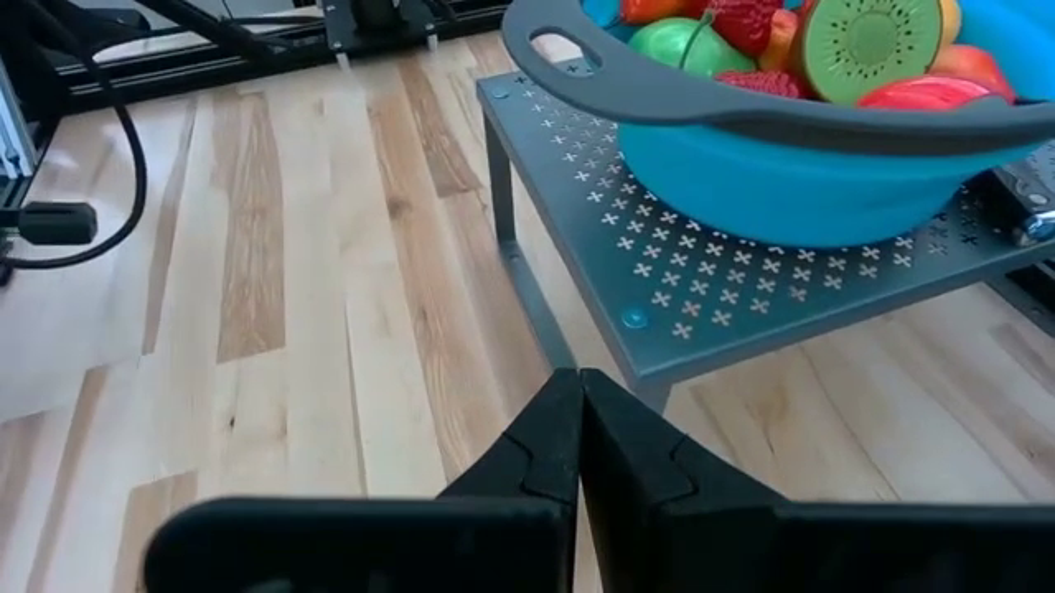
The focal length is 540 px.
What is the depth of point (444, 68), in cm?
60.7
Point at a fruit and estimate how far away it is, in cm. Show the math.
Location: (679, 42)
Endpoints: (643, 28), (753, 67)
Apparent size = √((753 - 643)² + (67 - 28)²) = 117 px
True size ≈ 5.0 cm
Distance from the camera = focal length × true size / apparent size = 540 × 5.0 / 117 = 23.1 cm
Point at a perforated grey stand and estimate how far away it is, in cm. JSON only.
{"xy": [701, 297], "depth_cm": 20.3}
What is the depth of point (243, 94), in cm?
59.2
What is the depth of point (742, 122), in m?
0.146
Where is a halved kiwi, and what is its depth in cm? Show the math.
Location: (869, 38)
Endpoints: (801, 52), (935, 52)
Apparent size = 935 - 801 = 134 px
True size ≈ 4.7 cm
Distance from the camera = focal length × true size / apparent size = 540 × 4.7 / 134 = 18.9 cm
